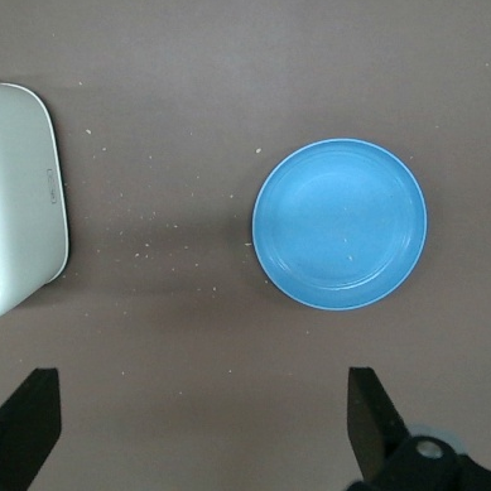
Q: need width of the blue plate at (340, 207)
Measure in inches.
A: 7.8 inches
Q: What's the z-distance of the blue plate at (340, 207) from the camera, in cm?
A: 57.1 centimeters
